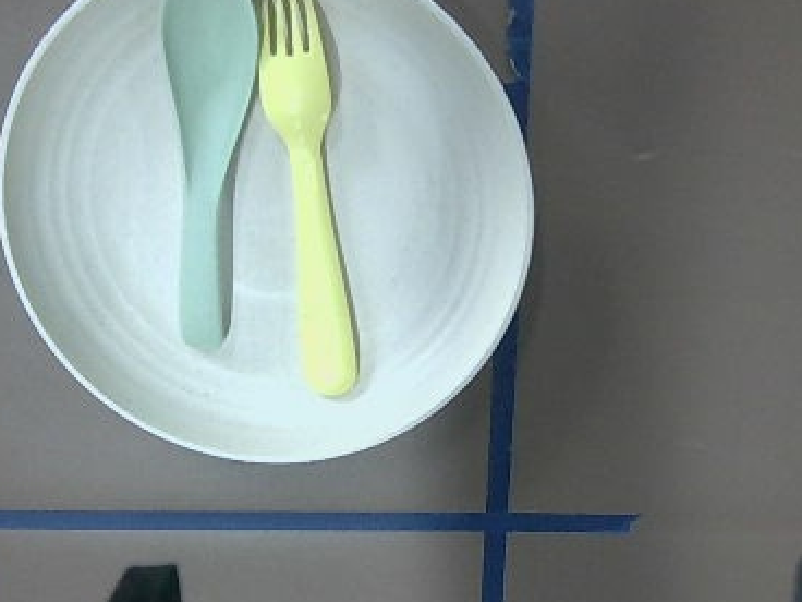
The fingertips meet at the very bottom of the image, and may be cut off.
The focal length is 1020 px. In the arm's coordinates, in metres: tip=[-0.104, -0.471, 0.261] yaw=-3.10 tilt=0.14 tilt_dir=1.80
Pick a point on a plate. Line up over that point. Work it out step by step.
Plate: pixel (426, 147)
Going straight down, the gripper lands at: (437, 216)
Error right in the picture: about -0.004 m
Error up in the picture: about 0.027 m
Picture right, in the arm's axes = (cos(yaw), sin(yaw)) = (cos(-3.10), sin(-3.10)) = (-0.999, -0.042)
Picture up, in the arm's axes = (-sin(yaw), cos(yaw)) = (0.042, -0.999)
Move = error right * picture right + error up * picture up = -0.004 * (-0.999, -0.042) + 0.027 * (0.042, -0.999) = (0.005, -0.027) m
Target = tip + move = (-0.104, -0.471) + (0.005, -0.027) = (-0.099, -0.498) m
Distance to move = sqrt(0.005^2 + (-0.027)^2) = 0.027 m
Lined up before moving (within 0.02 m)? 0.027 >= 0.02, so no
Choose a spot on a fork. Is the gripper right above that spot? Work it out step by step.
Fork: pixel (295, 86)
Going straight down, the gripper lands at: (437, 216)
Error right in the picture: about -0.051 m
Error up in the picture: about 0.052 m
Picture right, in the arm's axes = (cos(yaw), sin(yaw)) = (cos(-3.10), sin(-3.10)) = (-0.999, -0.042)
Picture up, in the arm's axes = (-sin(yaw), cos(yaw)) = (0.042, -0.999)
Move = error right * picture right + error up * picture up = -0.051 * (-0.999, -0.042) + 0.052 * (0.042, -0.999) = (0.053, -0.050) m
Target = tip + move = (-0.104, -0.471) + (0.053, -0.050) = (-0.051, -0.521) m
Distance to move = sqrt(0.053^2 + (-0.050)^2) = 0.073 m
Lined up (within 0.02 m)? 0.073 >= 0.02, so no
